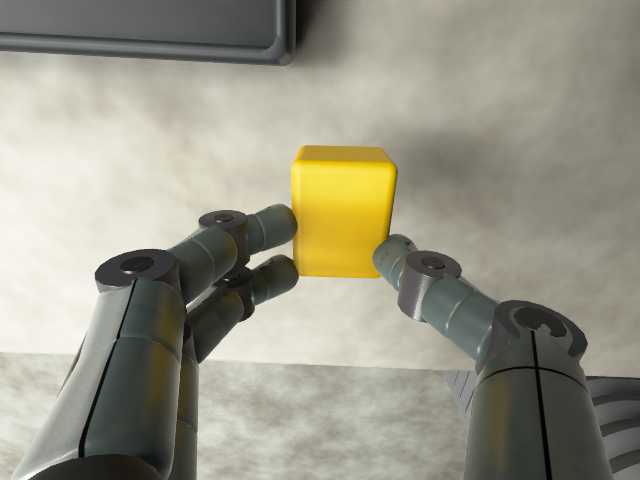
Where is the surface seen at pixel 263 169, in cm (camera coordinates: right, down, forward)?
(-3.9, -4.9, 21.3)

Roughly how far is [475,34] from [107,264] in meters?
0.213

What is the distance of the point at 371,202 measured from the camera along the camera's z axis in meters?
0.113

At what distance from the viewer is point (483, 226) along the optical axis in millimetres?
231

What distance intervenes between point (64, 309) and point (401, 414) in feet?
5.986

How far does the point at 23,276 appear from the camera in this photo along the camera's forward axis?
255mm

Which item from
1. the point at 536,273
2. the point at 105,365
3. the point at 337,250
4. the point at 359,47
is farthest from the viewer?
the point at 536,273

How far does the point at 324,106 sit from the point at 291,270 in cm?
11.9

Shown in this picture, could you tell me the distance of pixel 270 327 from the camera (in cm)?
27.9

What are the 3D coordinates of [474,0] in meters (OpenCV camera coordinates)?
(0.085, -0.132, 0.169)

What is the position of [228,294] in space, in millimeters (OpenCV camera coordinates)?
(-31, 19, 105)

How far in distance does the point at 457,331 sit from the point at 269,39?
17.6 centimetres

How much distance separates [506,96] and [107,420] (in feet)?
0.775

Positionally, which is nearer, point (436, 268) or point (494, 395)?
point (494, 395)

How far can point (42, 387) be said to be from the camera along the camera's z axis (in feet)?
5.323

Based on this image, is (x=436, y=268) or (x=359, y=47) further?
(x=359, y=47)

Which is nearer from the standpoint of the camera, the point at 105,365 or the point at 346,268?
the point at 105,365

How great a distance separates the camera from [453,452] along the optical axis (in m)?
1.868

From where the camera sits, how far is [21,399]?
1.669 meters

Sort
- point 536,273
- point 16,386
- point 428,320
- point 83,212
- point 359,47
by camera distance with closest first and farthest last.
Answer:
point 428,320
point 359,47
point 83,212
point 536,273
point 16,386

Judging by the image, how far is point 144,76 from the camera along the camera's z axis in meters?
0.187

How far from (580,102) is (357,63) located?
0.142 metres

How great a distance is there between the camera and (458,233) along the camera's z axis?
0.234m
